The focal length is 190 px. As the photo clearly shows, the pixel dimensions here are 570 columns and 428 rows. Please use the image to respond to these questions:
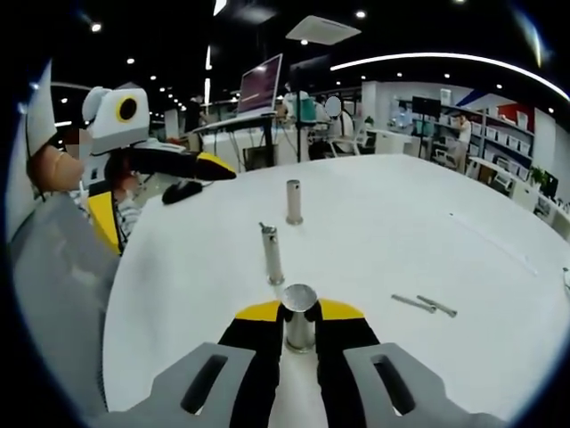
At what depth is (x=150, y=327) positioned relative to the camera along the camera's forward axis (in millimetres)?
118

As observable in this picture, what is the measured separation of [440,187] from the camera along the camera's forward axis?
435mm

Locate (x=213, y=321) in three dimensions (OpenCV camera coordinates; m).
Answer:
(-0.074, 0.094, 0.140)

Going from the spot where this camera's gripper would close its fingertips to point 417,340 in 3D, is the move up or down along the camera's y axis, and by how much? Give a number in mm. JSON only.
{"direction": "down", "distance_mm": 44}

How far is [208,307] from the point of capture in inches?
6.03

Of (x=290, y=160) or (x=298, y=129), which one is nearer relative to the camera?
(x=298, y=129)

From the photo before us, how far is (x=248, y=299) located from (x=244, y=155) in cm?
197.6

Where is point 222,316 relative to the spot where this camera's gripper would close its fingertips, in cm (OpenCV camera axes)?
(-7.1, 2.9, 2.1)

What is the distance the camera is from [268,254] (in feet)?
0.539

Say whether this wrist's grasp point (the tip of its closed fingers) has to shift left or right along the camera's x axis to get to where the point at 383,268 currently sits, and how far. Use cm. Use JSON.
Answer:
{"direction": "right", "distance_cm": 9.7}

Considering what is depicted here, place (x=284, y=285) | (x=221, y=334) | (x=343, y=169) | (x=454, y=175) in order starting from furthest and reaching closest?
(x=454, y=175) > (x=343, y=169) > (x=284, y=285) > (x=221, y=334)

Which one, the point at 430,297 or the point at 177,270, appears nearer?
the point at 430,297

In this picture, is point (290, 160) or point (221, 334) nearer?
point (221, 334)

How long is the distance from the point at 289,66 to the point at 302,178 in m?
1.876

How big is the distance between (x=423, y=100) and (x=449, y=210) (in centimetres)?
379.1

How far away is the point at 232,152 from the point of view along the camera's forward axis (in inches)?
72.07

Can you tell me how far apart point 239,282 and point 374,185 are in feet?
1.236

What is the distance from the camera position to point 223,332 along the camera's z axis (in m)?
0.131

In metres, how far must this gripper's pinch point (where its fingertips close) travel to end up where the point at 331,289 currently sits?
0.059

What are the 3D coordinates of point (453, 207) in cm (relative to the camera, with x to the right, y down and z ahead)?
(36.9, -2.3, 32.3)

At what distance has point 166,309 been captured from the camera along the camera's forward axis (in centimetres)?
14.1

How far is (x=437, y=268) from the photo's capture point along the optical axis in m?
0.179

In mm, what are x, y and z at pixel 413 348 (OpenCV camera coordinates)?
(99, 109, 104)

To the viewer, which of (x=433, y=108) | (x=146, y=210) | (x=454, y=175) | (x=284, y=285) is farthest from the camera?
(x=433, y=108)

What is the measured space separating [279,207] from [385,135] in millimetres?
3343

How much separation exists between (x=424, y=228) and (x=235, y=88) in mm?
5782

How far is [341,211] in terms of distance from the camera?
0.314 metres
